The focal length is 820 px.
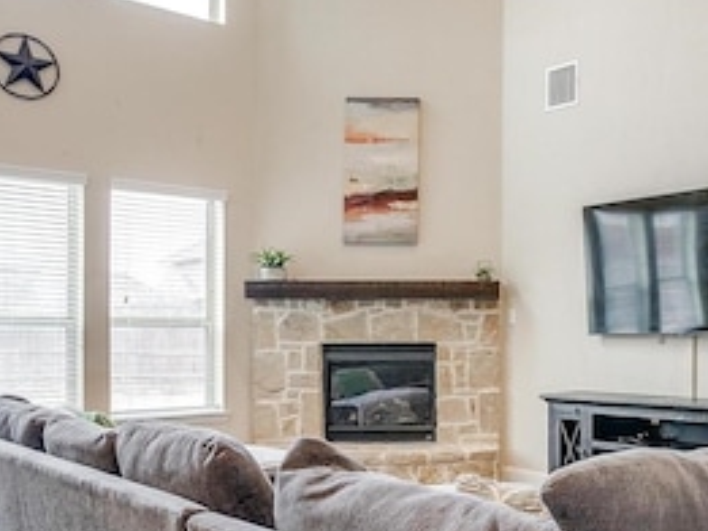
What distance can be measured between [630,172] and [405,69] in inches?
82.3

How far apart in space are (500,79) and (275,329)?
2.59 meters

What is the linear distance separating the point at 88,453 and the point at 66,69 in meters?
4.05

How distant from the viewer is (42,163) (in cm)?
584

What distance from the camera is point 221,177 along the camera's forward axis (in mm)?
6482

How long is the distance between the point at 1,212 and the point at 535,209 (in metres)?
3.47

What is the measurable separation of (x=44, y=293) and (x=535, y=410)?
3.38m

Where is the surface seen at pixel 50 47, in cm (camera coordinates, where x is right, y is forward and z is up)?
(-183, 594, 135)

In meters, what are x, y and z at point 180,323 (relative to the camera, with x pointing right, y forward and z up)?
(-1.18, 6.32, -0.45)

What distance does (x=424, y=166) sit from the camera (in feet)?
21.2

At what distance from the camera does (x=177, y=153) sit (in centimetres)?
632

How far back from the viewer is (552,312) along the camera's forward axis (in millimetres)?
5855

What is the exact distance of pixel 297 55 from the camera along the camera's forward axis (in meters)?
6.70

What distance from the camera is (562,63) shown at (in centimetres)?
592

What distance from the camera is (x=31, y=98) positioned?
5.83 m

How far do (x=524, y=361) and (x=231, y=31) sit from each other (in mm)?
3296

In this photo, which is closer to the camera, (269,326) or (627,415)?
(627,415)

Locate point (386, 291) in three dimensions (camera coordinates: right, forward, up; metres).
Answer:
(0.28, 6.24, -0.20)

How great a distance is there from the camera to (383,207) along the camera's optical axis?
6461 mm

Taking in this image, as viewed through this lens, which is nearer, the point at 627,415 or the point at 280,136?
the point at 627,415
